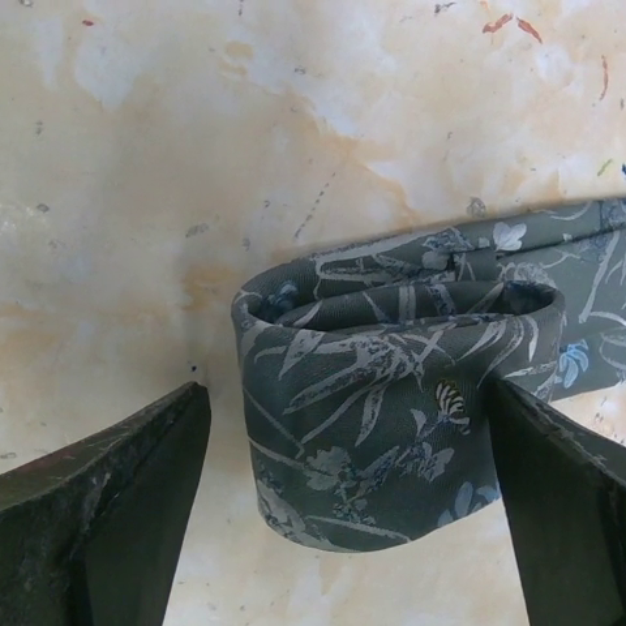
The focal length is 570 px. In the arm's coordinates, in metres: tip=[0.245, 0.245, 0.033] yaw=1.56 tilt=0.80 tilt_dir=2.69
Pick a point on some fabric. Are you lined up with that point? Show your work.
Fabric: pixel (368, 398)
Where the gripper would land, going straight down: (348, 394)
Error right in the image ≈ -0.004 m
Error up in the image ≈ 0.006 m
Image right, in the arm's axes = (cos(yaw), sin(yaw)) = (cos(1.56), sin(1.56)) = (0.011, 1.000)
Image up, in the arm's axes = (-sin(yaw), cos(yaw)) = (-1.000, 0.011)
Move = error right * image right + error up * image up = -0.004 * (0.011, 1.000) + 0.006 * (-1.000, 0.011) = (-0.006, -0.004) m
New position = tip + move = (0.245, 0.245) + (-0.006, -0.004) = (0.239, 0.241) m
Length of the move = sqrt((-0.006)^2 + (-0.004)^2) = 0.007 m
Lined up (within 0.02 m)? 0.007 < 0.02, so yes
